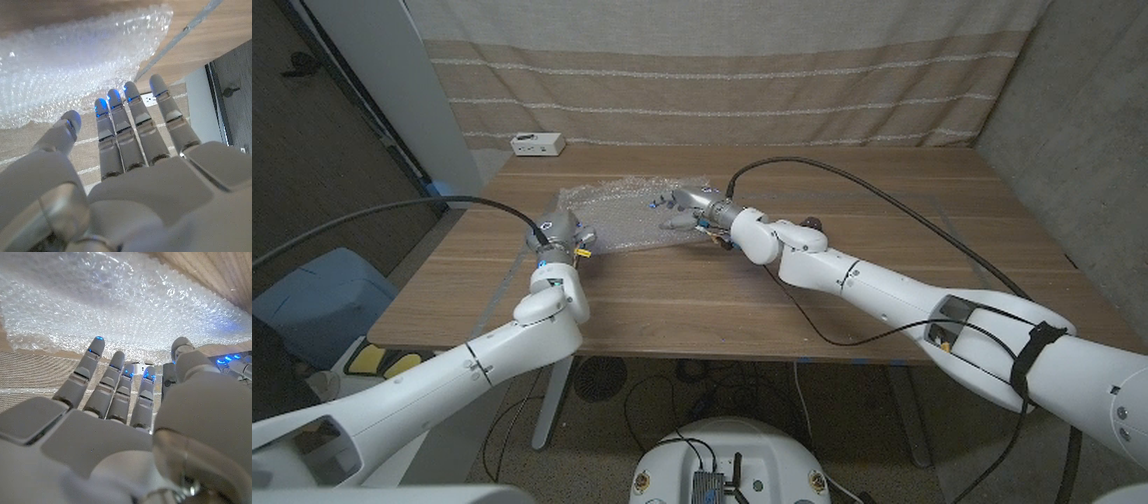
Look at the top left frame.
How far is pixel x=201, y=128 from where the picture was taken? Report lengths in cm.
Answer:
158.4 cm
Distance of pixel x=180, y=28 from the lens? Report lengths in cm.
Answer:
20.8 cm
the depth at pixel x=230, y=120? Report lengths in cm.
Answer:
163.4 cm
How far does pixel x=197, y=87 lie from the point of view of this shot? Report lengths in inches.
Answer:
63.1 in
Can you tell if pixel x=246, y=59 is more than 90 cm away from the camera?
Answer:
Yep
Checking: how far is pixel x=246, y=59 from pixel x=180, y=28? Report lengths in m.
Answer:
1.616 m
